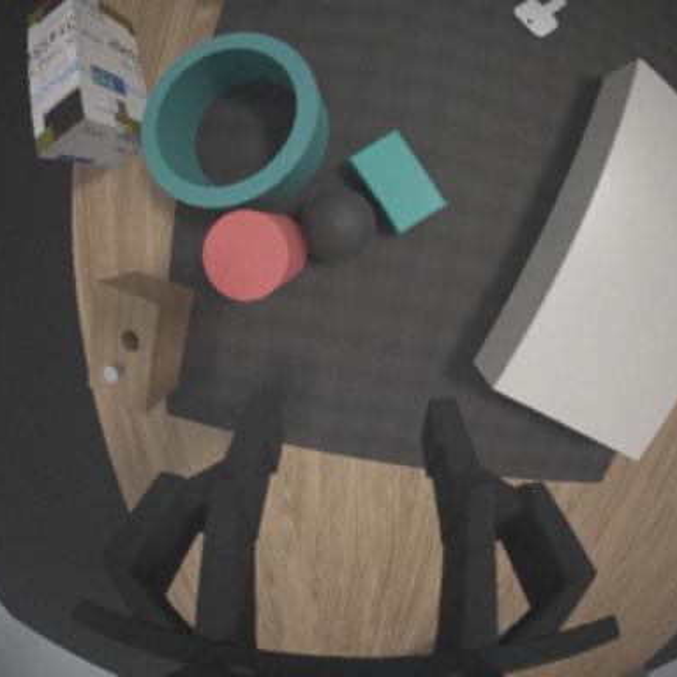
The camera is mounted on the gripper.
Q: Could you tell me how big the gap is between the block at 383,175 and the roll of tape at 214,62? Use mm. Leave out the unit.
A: 16
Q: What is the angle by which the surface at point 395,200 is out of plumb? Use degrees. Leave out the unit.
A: 90
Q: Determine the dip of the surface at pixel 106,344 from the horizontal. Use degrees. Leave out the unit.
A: 0
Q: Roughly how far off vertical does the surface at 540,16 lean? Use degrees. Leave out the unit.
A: 90
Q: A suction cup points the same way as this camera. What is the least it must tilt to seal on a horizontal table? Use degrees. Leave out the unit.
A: 17
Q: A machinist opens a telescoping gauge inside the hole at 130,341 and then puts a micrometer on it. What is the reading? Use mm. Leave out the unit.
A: 13
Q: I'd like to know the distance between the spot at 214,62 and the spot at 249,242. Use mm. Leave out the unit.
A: 107
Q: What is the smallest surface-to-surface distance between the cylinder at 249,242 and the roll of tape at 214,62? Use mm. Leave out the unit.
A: 4
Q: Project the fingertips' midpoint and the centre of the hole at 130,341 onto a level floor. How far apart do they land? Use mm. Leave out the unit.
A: 132
